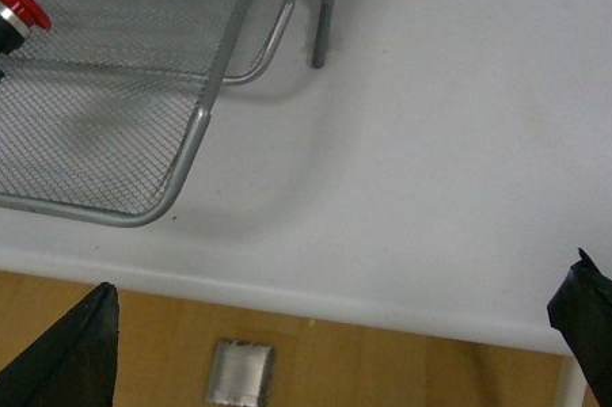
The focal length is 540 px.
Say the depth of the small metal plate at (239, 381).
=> I'd say 103.2 cm.
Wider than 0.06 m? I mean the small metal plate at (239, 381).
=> Yes.
